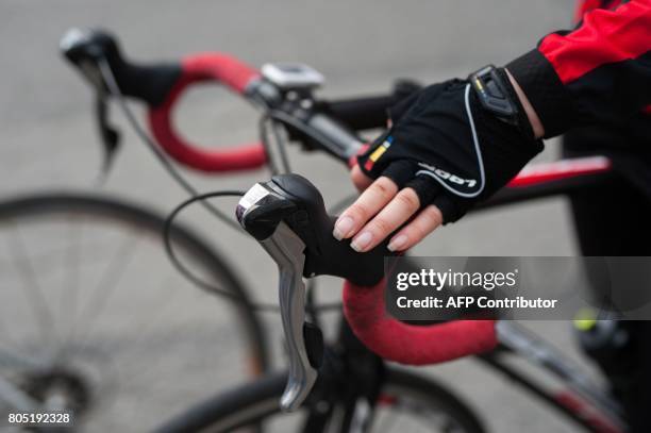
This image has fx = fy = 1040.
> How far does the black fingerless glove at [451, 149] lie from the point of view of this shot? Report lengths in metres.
0.790 metres
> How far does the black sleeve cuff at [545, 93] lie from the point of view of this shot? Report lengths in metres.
0.791 metres
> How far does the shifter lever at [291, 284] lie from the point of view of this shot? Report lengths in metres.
0.747 metres
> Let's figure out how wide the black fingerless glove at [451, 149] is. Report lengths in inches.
4.0 inches
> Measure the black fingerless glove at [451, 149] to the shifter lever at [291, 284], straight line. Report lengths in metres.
0.162 metres
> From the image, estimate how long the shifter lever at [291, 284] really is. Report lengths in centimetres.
15.5 centimetres
